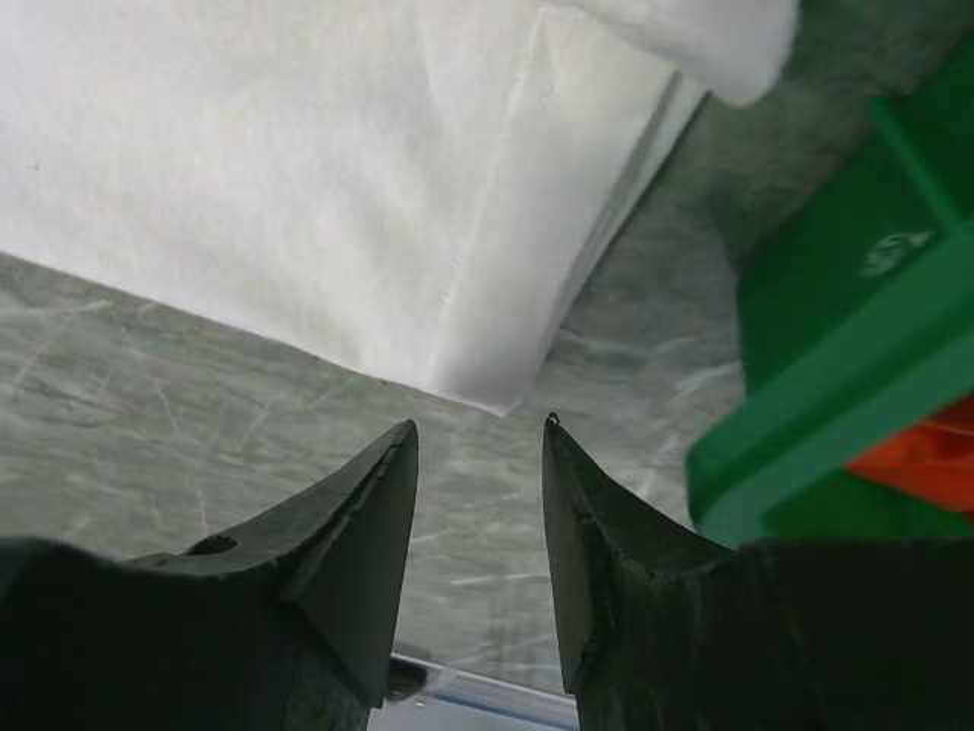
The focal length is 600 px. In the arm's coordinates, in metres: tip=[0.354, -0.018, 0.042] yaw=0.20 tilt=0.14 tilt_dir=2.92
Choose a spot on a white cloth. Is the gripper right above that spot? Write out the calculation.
White cloth: at (384, 186)
Spot straight below the gripper: (493, 357)
Error right in the picture ≈ -0.024 m
Error up in the picture ≈ 0.052 m
Picture right, in the arm's axes = (cos(yaw), sin(yaw)) = (cos(0.20), sin(0.20)) = (0.980, 0.199)
Picture up, in the arm's axes = (-sin(yaw), cos(yaw)) = (-0.199, 0.980)
Move = error right * picture right + error up * picture up = -0.024 * (0.980, 0.199) + 0.052 * (-0.199, 0.980) = (-0.034, 0.046) m
Target = tip + move = (0.354, -0.018) + (-0.034, 0.046) = (0.320, 0.028) m
Distance to move = sqrt((-0.034)^2 + 0.046^2) = 0.057 m
Lined up (within 0.02 m)? 0.057 >= 0.02, so no
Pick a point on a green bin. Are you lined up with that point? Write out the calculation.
Green bin: at (877, 331)
Spot straight below the gripper: (493, 357)
Error right in the picture ≈ 0.057 m
Error up in the picture ≈ 0.070 m
Picture right, in the arm's axes = (cos(yaw), sin(yaw)) = (cos(0.20), sin(0.20)) = (0.980, 0.199)
Picture up, in the arm's axes = (-sin(yaw), cos(yaw)) = (-0.199, 0.980)
Move = error right * picture right + error up * picture up = 0.057 * (0.980, 0.199) + 0.070 * (-0.199, 0.980) = (0.042, 0.080) m
Target = tip + move = (0.354, -0.018) + (0.042, 0.080) = (0.396, 0.062) m
Distance to move = sqrt(0.042^2 + 0.080^2) = 0.090 m
Lined up (within 0.02 m)? 0.090 >= 0.02, so no
